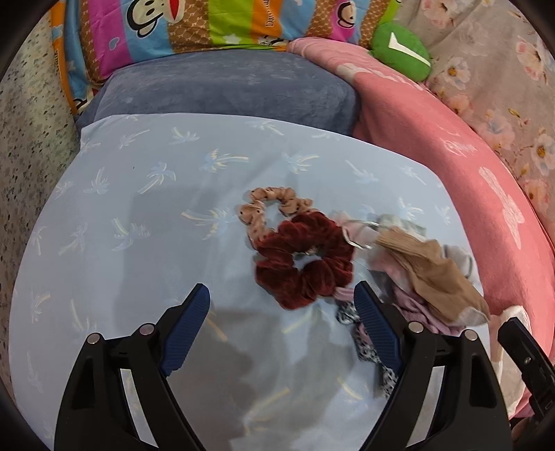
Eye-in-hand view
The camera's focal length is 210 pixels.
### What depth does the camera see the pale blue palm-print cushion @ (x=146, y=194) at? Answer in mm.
195

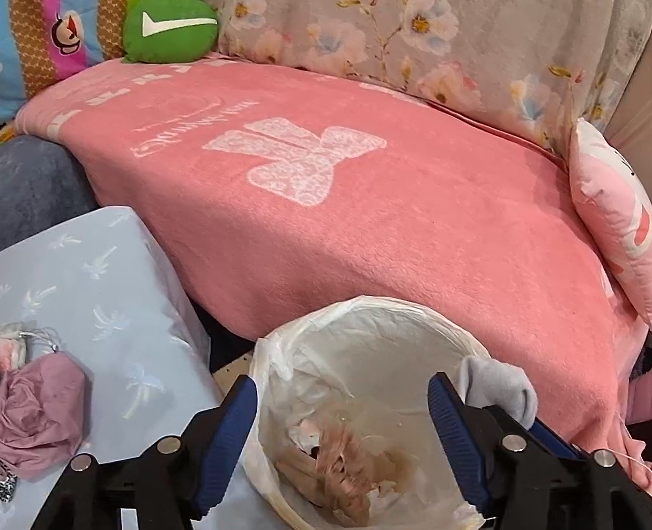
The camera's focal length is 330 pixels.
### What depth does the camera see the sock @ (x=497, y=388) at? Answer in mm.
147

